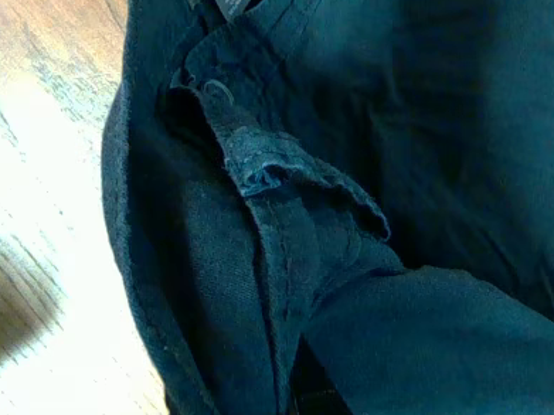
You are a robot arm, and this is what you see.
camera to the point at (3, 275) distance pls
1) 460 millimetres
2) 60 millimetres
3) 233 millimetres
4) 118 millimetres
3
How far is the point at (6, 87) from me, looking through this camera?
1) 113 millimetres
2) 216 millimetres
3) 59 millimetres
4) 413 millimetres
2
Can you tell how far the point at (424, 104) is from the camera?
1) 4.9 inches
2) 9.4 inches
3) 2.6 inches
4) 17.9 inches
2
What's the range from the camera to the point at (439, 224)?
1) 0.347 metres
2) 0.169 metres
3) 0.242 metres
3
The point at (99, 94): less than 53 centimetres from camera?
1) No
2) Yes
2
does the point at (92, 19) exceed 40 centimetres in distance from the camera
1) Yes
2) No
2
